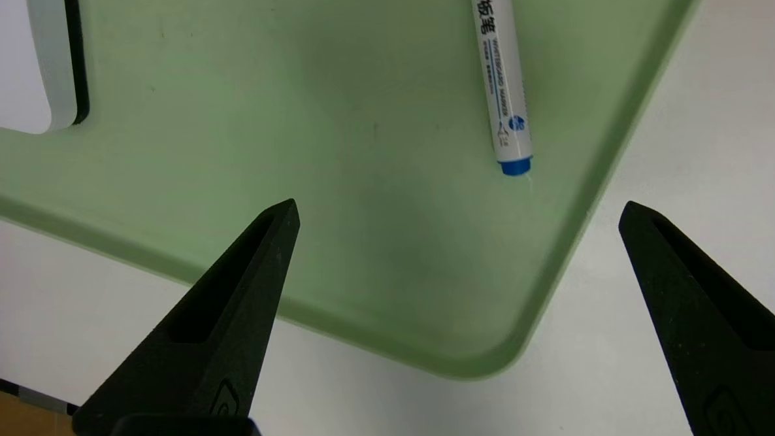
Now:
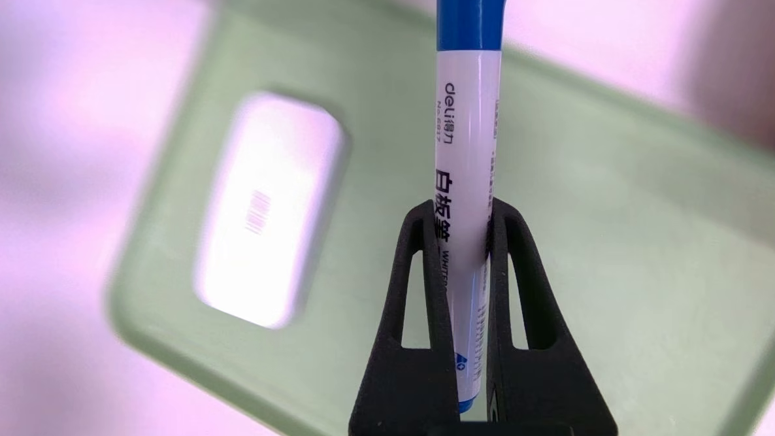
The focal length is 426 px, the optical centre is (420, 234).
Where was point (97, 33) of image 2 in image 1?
out of view
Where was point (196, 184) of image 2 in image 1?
out of view
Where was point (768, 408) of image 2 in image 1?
[647, 146]
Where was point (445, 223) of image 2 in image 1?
moved
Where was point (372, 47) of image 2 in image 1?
out of view
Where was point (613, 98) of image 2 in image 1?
out of view
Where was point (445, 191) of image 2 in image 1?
moved
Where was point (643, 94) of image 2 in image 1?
out of view
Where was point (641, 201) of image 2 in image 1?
out of view
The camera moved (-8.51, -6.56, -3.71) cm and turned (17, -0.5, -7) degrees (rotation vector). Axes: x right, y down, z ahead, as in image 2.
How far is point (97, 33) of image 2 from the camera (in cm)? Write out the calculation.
In image 1: out of view, so can't triangulate
Depth by eye ≈ 29.0 cm
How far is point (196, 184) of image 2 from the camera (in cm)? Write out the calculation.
In image 1: out of view, so can't triangulate
Depth by eye ≈ 27.9 cm
